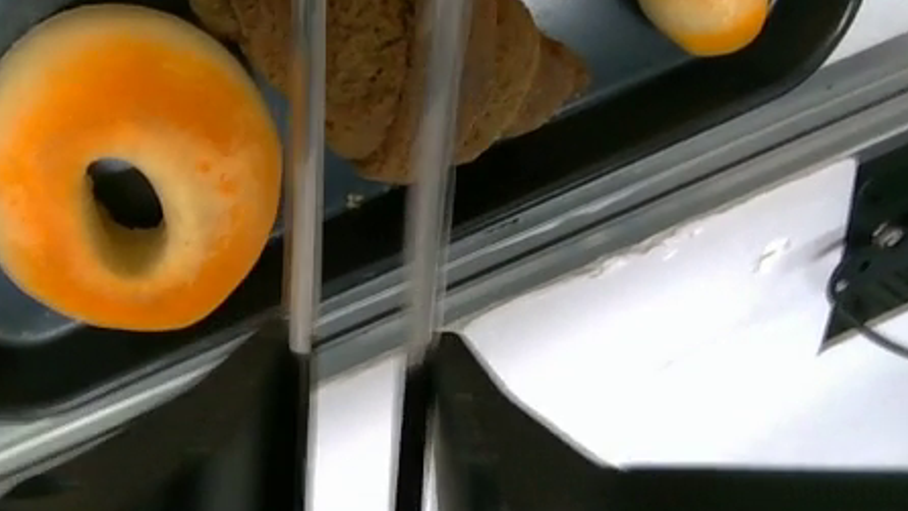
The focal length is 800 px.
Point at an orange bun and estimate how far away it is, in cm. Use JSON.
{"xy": [108, 82], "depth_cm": 19.6}
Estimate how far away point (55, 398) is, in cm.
25.9
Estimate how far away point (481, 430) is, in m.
0.093
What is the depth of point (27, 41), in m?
0.199
